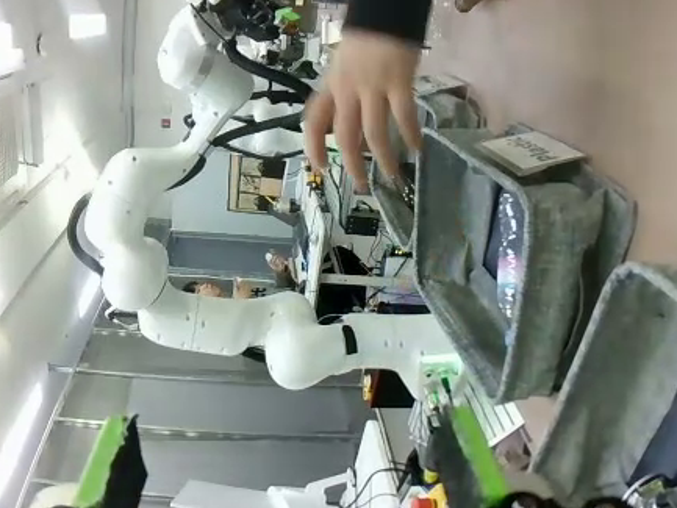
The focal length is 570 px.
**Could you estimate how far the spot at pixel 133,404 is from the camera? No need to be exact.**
399 centimeters

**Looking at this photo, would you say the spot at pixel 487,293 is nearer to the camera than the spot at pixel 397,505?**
Yes

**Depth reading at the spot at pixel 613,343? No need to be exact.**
39 centimeters

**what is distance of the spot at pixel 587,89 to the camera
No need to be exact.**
52 centimeters

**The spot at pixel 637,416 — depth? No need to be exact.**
40 centimeters

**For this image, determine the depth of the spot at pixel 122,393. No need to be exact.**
408 centimeters

